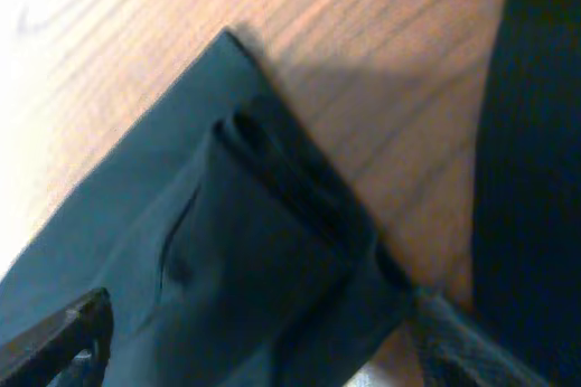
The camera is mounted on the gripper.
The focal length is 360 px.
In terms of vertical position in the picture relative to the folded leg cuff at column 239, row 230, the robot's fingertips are further down.
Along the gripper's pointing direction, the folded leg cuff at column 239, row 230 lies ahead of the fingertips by 3.7 cm.
